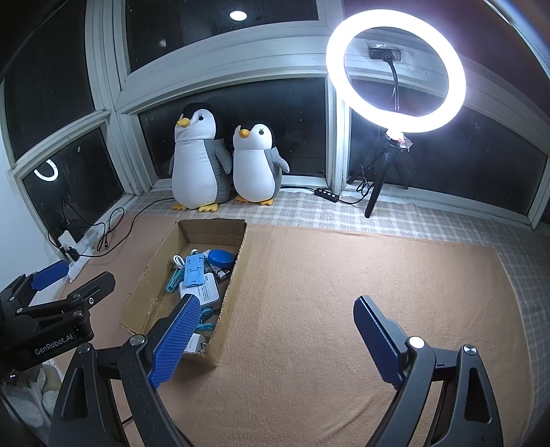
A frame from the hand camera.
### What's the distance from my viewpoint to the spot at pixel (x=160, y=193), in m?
0.69 m

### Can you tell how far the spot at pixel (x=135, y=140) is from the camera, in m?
0.59 m

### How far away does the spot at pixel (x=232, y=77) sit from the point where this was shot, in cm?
40 cm

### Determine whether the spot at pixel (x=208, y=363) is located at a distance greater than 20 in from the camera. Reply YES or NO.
NO

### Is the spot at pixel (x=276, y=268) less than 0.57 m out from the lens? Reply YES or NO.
YES

